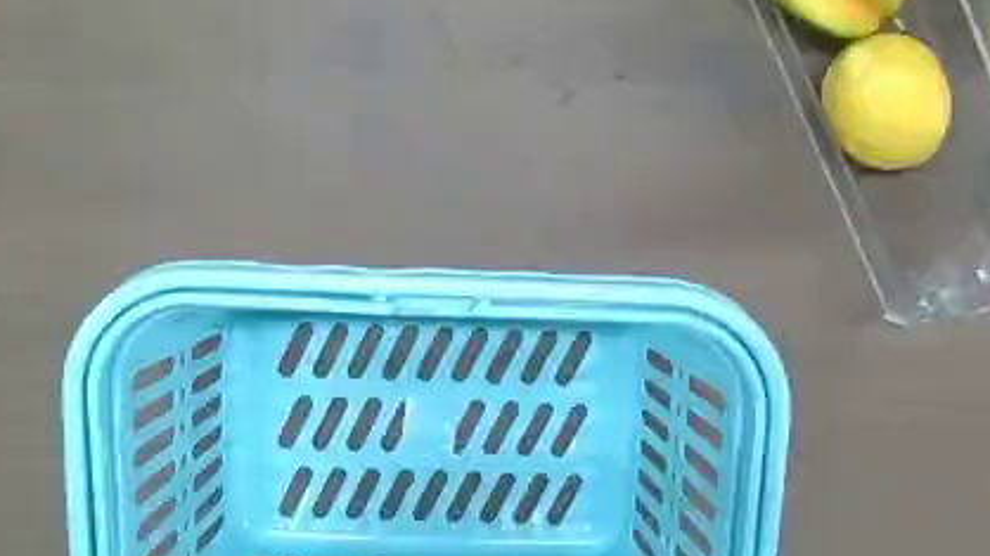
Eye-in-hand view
Question: Would the small round yellow fruit at <884, 93> mostly fit inside a crop of the image's right half?
Answer: Yes

Question: Should a claim that the blue basket at <401, 483> takes up more space than the small round yellow fruit at <884, 93> be corrected?
Answer: No

Question: Which of the small round yellow fruit at <884, 93> or the blue basket at <401, 483> would need the larger backdrop to be photographed in full?
Answer: The blue basket

